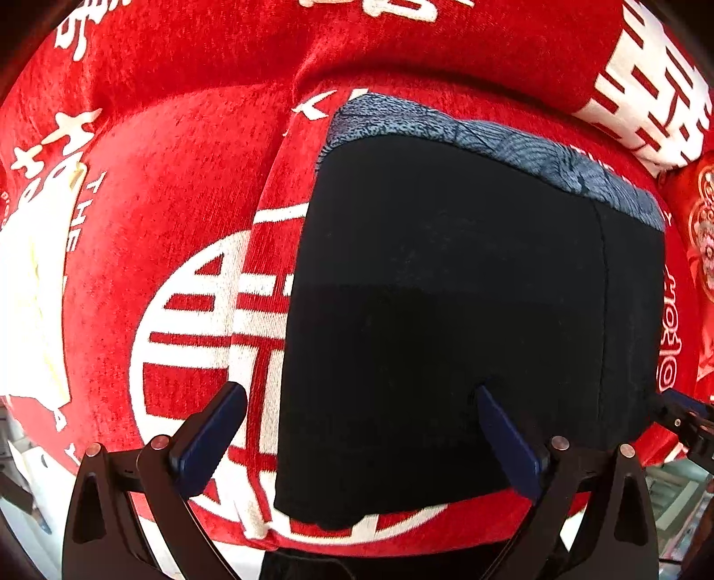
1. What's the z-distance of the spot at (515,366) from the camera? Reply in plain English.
Somewhere near 10.0 cm.
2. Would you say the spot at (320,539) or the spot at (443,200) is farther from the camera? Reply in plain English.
The spot at (320,539) is further away.
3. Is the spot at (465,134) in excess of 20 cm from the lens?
no
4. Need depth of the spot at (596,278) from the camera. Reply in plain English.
10.6 cm, roughly.
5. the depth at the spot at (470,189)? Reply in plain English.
About 10.2 cm from the camera.
